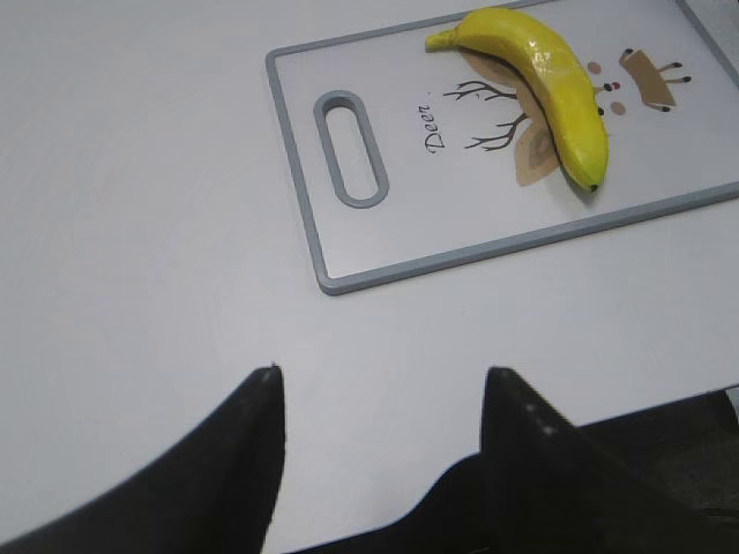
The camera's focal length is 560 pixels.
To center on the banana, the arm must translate right.
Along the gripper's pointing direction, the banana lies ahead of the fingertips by 369 millimetres.
